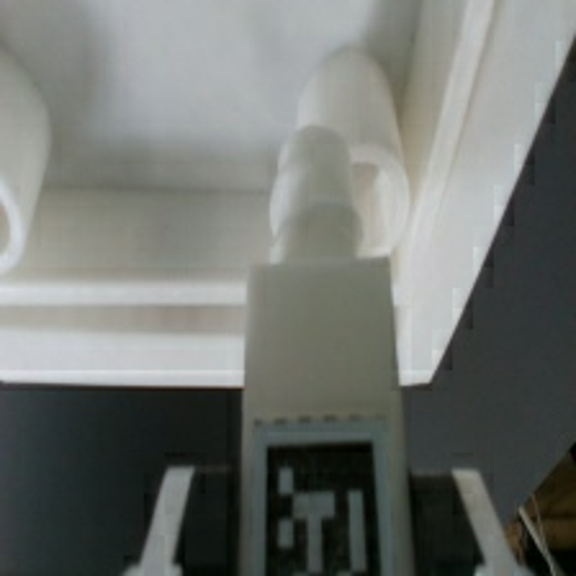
What's the camera depth reading for the point at (101,549)?
30.9 centimeters
Which is nearest the camera out of the point at (477,78) and the point at (29,435)?
the point at (477,78)
Distance of the point at (477,78) relative to the point at (29,435)?
24.1 centimeters
Which is more close to camera, the point at (122,479) or the point at (379,237)?
the point at (379,237)
Along the viewing direction, how far away is the point at (209,119)?
13.2 centimeters
Please determine how far apart the point at (122,479) and the point at (129,248) are.
15.5 centimeters
